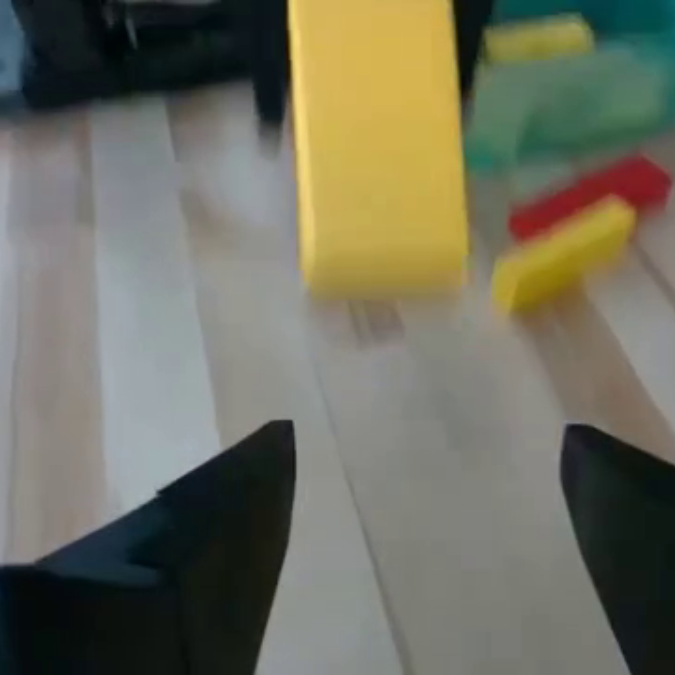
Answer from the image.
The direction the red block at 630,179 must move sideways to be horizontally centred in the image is left.
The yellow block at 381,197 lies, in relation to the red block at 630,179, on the left side of it in the image.
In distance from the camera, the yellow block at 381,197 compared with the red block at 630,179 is closer.
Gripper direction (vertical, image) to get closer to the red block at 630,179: up.
